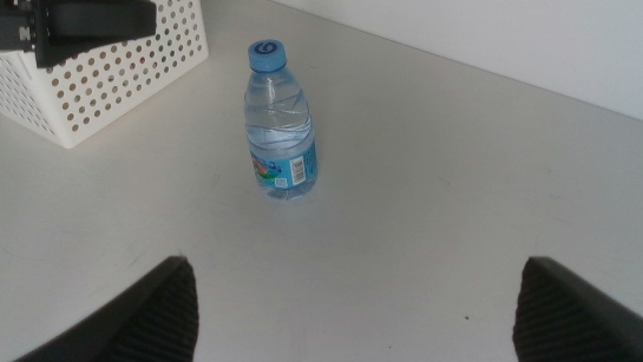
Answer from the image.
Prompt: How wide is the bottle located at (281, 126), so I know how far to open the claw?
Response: 6.1 cm

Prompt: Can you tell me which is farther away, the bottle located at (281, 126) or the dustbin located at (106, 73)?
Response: the dustbin

